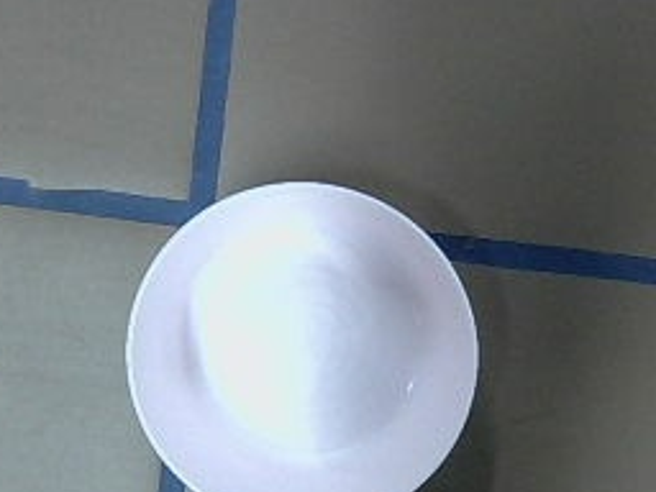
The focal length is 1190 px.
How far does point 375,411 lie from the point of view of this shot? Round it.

~45 cm

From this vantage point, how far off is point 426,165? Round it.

~45 cm

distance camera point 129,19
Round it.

~45 cm

